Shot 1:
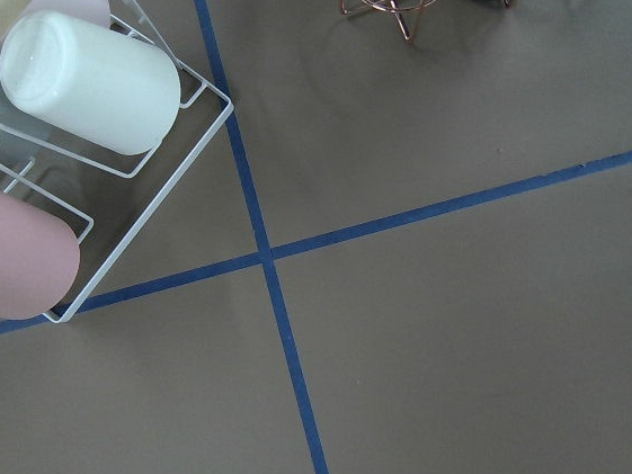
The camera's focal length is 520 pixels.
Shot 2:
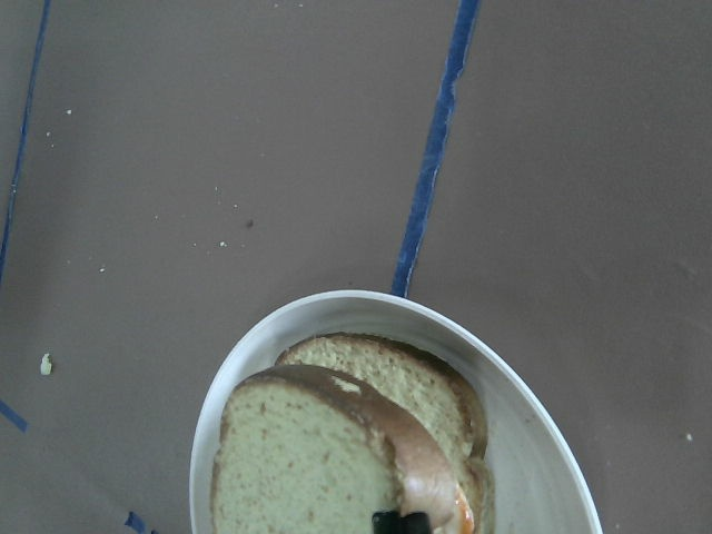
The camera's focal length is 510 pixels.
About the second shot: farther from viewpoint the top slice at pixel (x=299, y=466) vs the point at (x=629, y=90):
point at (x=629, y=90)
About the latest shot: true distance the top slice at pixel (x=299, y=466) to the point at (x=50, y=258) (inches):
14.3
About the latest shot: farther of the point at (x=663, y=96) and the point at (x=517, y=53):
point at (x=517, y=53)
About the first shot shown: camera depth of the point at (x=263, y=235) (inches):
16.8
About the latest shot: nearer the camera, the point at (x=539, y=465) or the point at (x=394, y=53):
point at (x=539, y=465)
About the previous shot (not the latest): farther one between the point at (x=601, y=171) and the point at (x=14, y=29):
point at (x=601, y=171)
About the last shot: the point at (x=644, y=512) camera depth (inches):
7.3
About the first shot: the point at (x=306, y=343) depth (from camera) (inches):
16.4
